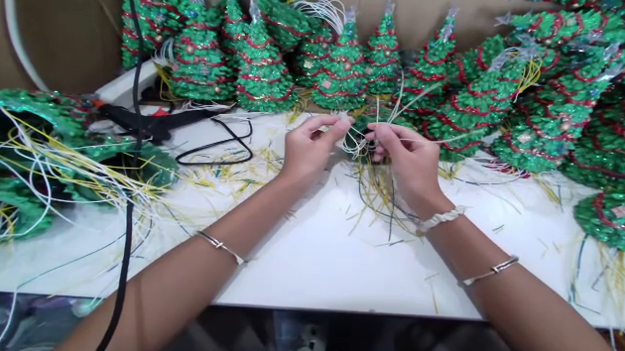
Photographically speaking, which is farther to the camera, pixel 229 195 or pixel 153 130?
pixel 153 130

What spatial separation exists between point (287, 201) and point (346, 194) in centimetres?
9.6

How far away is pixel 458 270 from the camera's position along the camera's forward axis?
0.303 metres

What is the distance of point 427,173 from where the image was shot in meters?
0.326

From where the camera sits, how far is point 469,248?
29.3 cm

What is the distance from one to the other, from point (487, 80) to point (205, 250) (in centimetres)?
39.0

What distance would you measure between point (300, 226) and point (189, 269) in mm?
127

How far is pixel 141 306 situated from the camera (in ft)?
0.854

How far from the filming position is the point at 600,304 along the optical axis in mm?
296

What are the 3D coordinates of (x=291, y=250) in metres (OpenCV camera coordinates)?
(-0.021, 0.105, 0.347)

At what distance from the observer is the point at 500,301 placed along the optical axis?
264 millimetres

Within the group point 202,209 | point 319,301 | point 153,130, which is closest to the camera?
point 319,301

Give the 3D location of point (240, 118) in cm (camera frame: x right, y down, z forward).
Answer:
(-11.4, -12.4, 50.9)

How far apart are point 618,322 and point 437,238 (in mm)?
198

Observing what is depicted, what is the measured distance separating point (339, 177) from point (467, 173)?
0.188 meters

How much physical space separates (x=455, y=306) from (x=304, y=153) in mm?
255

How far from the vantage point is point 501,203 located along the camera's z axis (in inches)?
15.41

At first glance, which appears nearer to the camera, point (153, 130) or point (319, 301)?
point (319, 301)

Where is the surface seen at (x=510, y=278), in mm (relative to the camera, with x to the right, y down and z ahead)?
(176, 121, 267)

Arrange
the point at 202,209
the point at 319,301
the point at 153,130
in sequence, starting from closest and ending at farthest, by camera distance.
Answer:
the point at 319,301 → the point at 202,209 → the point at 153,130

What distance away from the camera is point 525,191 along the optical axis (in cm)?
40.4

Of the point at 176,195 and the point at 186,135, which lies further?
the point at 186,135

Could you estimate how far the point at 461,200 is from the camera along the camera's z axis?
39.6 centimetres
